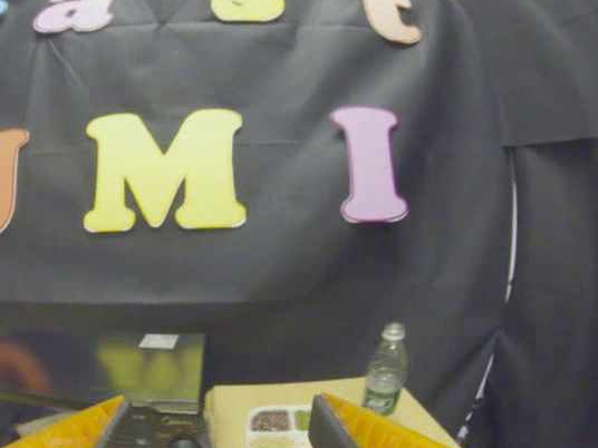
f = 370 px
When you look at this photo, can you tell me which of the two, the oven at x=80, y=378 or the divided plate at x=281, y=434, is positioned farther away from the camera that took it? divided plate
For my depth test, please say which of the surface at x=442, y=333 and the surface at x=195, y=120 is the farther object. surface at x=442, y=333
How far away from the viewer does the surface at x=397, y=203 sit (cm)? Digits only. 77.8
